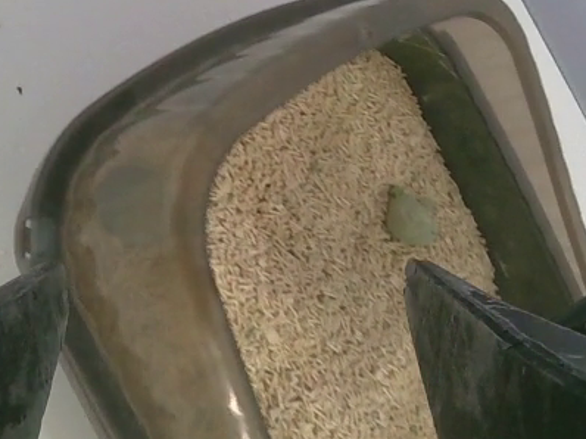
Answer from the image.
- Camera distance of pixel (299, 432), in millimeters? Leave out the unit.
= 281
- Quick one: pixel (480, 80) nearer the lens than pixel (186, 112)?
= No.
- Pixel (401, 386) from pixel (299, 432), distance, in millimeters? Leave out the unit.
= 74
- Please tell me the depth of pixel (99, 193) as seen from the camera. (Unit: millimeters) Leave out the unit.
= 171
- Determine whether pixel (401, 386) is positioned at a distance of less than 700 millimetres from the camera.
= Yes.
- How far would I have to move to get from pixel (205, 139) to pixel (99, 193) in a straight line, in millimeters? Leave out the unit.
= 40
- How far off is pixel (205, 139) from whoever took this picture, in millimeters? Leave out the unit.
= 158
